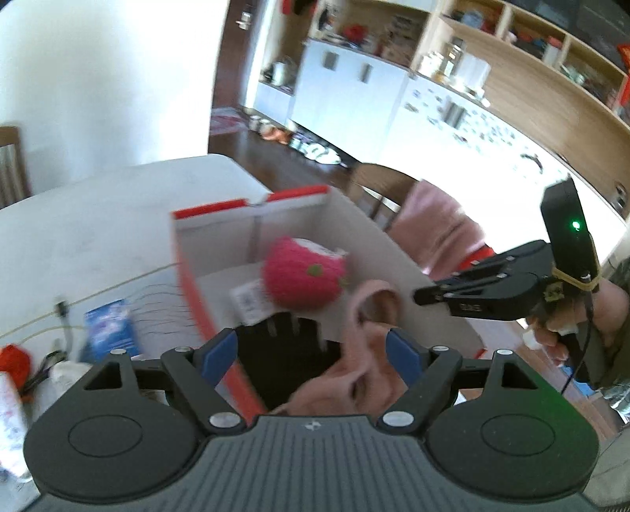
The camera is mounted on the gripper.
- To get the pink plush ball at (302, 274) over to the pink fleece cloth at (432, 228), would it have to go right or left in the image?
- right
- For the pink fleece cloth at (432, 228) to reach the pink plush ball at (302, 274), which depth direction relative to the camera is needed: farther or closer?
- closer
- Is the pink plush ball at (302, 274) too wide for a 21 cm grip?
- no
